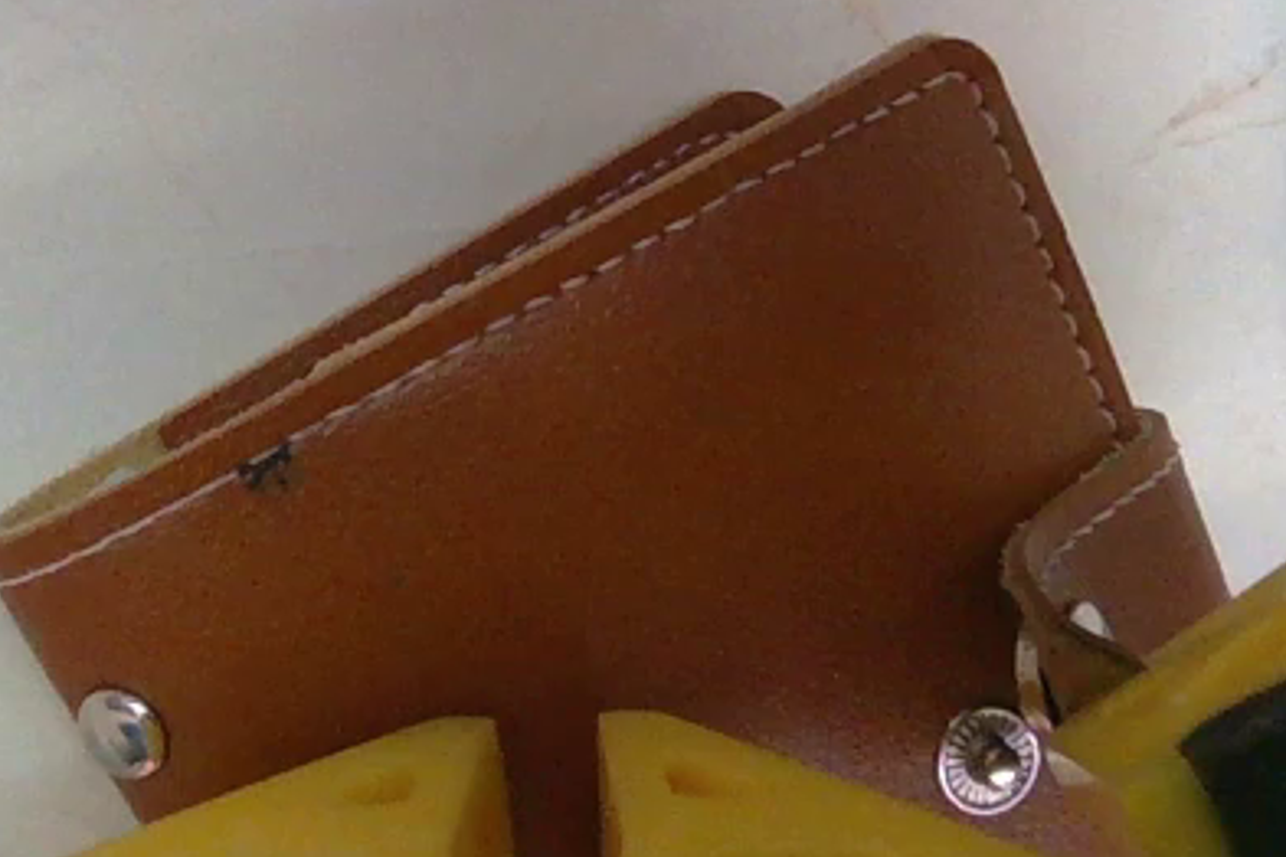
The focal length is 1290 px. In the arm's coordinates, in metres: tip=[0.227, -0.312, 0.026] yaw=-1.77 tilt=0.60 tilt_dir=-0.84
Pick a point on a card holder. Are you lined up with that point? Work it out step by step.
Card holder: pixel (678, 403)
Spot straight below the gripper: (536, 777)
Error right in the picture ≈ 0.008 m
Error up in the picture ≈ 0.027 m
Picture right, in the arm's axes = (cos(yaw), sin(yaw)) = (cos(-1.77), sin(-1.77)) = (-0.198, -0.980)
Picture up, in the arm's axes = (-sin(yaw), cos(yaw)) = (0.980, -0.198)
Move = error right × picture right + error up × picture up = 0.008 × (-0.198, -0.980) + 0.027 × (0.980, -0.198) = (0.025, -0.013) m
New position = tip + move = (0.227, -0.312) + (0.025, -0.013) = (0.252, -0.325) m
Length of the move = √(0.025² + (-0.013)²) = 0.028 m
Lined up (within 0.02 m)? 0.028 ≥ 0.02, so no
